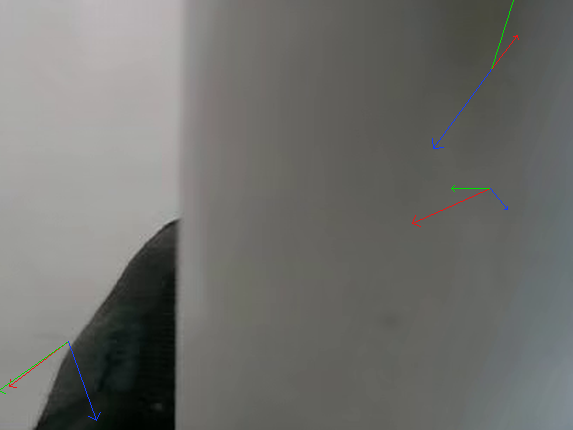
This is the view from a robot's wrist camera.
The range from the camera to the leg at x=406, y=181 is 61 mm.
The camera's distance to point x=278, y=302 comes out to 68 mm.
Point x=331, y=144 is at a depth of 62 mm.
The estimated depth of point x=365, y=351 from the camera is 66 mm.
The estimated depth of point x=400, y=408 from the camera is 67 mm.
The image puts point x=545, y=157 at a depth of 63 mm.
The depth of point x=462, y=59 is 58 mm.
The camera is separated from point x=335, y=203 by 63 mm.
